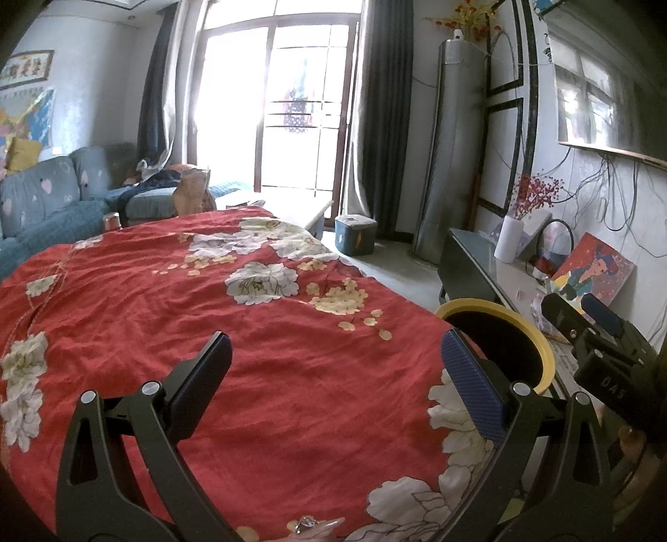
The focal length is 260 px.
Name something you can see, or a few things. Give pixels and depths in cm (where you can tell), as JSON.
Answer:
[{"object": "small shiny crumpled wrapper", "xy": [307, 526]}, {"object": "red floral cloth", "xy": [250, 342], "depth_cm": 26.4}]

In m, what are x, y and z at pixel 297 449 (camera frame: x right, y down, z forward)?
(-0.027, 0.139, 0.157)

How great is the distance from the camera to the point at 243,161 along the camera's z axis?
231.6 cm

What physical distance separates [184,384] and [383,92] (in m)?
2.08

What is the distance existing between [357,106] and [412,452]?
204.0cm

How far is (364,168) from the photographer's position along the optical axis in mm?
1859

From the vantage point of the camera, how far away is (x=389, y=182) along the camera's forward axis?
1.94 m

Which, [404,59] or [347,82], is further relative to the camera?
[347,82]

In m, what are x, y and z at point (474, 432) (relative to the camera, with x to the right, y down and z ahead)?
(0.124, 0.147, 0.165)

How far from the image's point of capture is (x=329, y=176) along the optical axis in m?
2.32

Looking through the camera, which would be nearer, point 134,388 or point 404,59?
point 134,388

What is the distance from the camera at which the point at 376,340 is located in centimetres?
28.2

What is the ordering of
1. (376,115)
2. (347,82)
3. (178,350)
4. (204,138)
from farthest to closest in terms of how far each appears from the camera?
(204,138) → (347,82) → (376,115) → (178,350)

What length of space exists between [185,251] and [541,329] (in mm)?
858

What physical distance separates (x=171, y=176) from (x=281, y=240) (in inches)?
77.26

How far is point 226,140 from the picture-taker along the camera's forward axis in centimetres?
223.1

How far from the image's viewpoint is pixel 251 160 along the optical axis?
2.30 m

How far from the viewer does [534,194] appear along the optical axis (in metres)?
0.80
